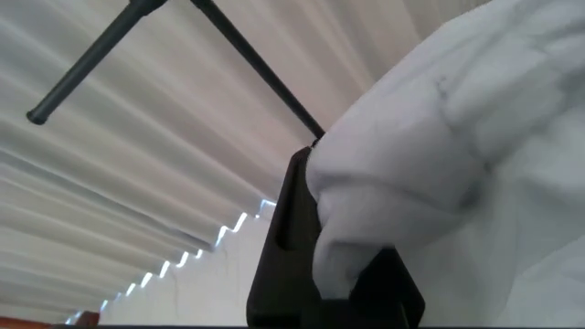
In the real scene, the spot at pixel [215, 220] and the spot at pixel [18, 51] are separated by 1.12 m, point to point.
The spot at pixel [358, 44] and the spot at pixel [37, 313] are 2.63 m apart.
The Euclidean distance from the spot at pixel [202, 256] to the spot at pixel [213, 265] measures 0.14 m.
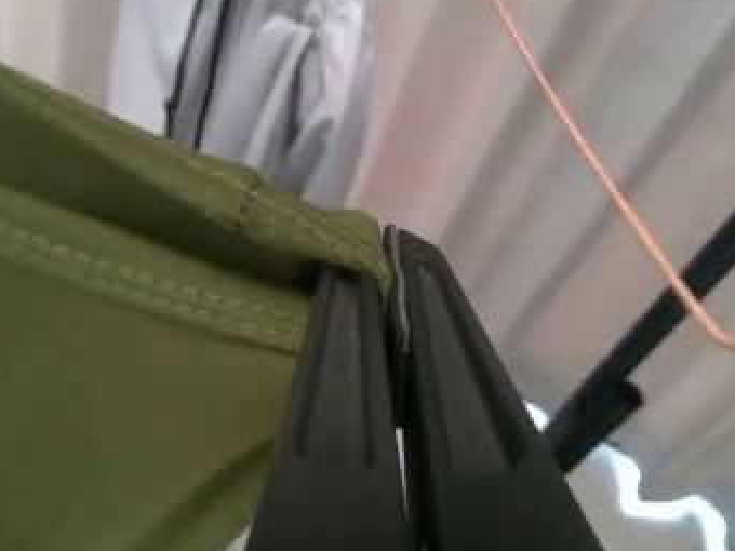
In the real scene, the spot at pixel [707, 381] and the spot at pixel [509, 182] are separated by 0.50 m, point to point.
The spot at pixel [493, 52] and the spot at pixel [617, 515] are 0.90 m apart.
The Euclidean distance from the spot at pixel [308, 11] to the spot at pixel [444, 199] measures 0.94 m.
